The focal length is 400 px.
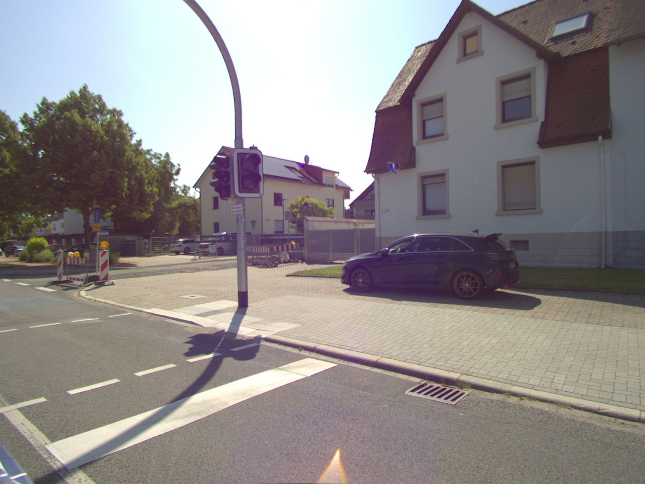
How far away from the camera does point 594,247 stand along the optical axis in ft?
43.1

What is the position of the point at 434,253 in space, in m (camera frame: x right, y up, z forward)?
(2.50, -0.25, 9.09)

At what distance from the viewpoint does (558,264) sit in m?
13.8

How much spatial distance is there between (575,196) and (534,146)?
6.95 ft

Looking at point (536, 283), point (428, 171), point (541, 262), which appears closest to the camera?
point (536, 283)

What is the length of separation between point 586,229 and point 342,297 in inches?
349

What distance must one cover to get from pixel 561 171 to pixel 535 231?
82.5 inches

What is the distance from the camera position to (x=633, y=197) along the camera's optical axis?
12.5m

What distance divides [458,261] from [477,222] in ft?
24.8

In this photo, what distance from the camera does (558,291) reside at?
31.2 ft

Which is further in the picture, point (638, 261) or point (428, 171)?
point (428, 171)

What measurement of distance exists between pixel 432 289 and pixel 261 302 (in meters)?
3.94

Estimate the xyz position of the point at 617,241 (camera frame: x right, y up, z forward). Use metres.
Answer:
(9.04, 0.01, 12.75)

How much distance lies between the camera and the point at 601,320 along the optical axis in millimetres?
6497

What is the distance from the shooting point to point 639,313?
7.09 meters

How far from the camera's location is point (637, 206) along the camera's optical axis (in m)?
12.4

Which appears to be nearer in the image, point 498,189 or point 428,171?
point 498,189

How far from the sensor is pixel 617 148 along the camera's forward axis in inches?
500

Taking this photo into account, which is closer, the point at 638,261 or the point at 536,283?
the point at 536,283

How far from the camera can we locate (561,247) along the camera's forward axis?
13.7 metres

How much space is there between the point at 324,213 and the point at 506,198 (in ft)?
46.8

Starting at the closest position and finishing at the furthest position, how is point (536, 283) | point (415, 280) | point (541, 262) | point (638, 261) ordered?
point (415, 280) → point (536, 283) → point (638, 261) → point (541, 262)

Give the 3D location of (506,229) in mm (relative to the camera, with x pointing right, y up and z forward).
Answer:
(6672, 440, 14917)
